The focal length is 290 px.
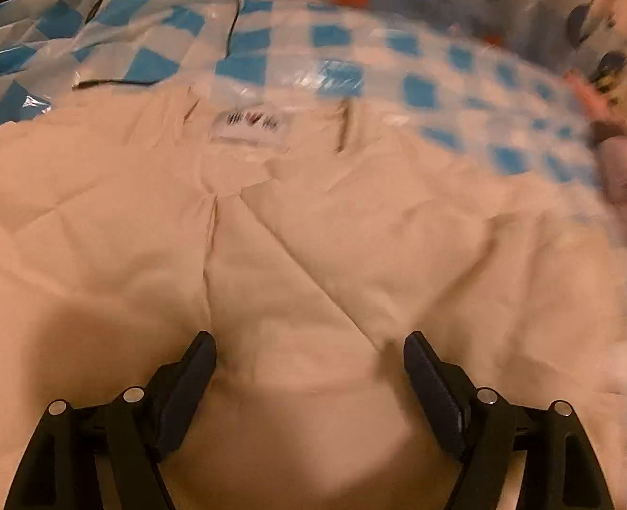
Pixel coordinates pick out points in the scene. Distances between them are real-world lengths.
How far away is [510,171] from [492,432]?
0.348 metres

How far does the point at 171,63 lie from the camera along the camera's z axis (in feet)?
0.859

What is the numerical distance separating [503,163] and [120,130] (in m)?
0.409

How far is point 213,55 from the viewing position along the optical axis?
0.292 meters

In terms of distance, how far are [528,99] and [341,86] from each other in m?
0.378

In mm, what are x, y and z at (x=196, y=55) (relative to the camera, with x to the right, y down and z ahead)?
(-144, -249, 282)

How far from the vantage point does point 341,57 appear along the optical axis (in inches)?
12.53

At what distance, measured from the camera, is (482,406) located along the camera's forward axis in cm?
6.8

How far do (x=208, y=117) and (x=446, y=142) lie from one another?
0.840 feet

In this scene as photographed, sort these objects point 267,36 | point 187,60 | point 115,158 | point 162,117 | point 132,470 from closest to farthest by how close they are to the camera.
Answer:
point 132,470, point 115,158, point 162,117, point 187,60, point 267,36

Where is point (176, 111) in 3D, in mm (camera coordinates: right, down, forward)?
(-115, -123, 210)

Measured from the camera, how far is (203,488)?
0.082 metres

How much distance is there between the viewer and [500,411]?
6.4 cm

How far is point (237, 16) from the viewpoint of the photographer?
0.338m

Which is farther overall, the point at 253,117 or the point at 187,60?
the point at 187,60

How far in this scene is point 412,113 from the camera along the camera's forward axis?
306mm

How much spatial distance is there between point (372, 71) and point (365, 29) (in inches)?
4.49

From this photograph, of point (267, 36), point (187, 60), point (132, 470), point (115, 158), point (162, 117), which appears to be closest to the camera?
point (132, 470)

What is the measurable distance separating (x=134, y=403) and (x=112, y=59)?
0.347 m

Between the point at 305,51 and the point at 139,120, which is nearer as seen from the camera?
the point at 139,120

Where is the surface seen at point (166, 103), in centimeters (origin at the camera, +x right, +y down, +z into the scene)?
(-12.7, -13.2, 20.8)

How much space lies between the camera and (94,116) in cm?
16.9

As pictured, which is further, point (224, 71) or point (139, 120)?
point (224, 71)
